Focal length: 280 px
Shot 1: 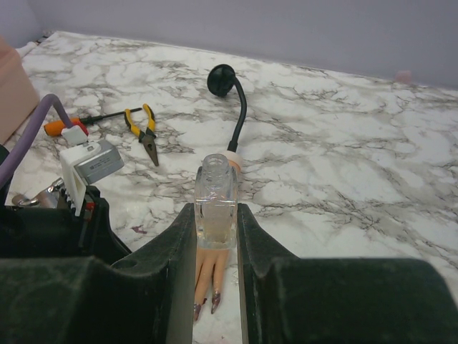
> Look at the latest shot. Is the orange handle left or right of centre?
Left
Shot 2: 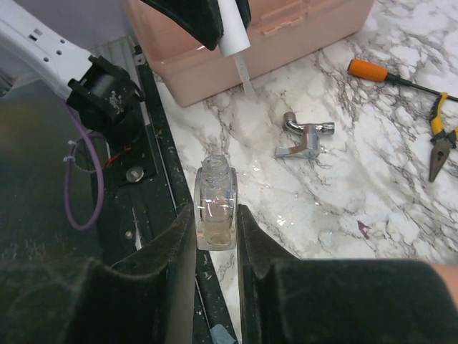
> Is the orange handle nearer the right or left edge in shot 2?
Right
